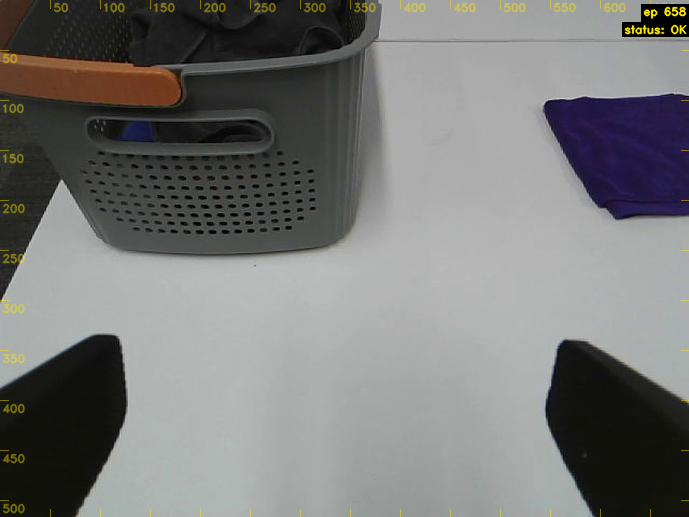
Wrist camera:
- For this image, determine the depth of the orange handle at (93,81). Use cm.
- ~30.7 centimeters
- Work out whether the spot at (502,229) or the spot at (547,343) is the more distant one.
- the spot at (502,229)
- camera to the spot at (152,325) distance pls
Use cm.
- ~41.6 centimeters
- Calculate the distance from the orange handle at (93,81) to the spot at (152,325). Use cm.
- ~19.2 centimeters
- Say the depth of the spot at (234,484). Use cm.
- ~33.8 centimeters
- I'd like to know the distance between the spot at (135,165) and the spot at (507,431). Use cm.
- ~30.8 centimeters
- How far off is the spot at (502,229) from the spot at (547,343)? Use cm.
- ~11.0 centimeters
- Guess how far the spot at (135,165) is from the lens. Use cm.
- ~37.0 centimeters
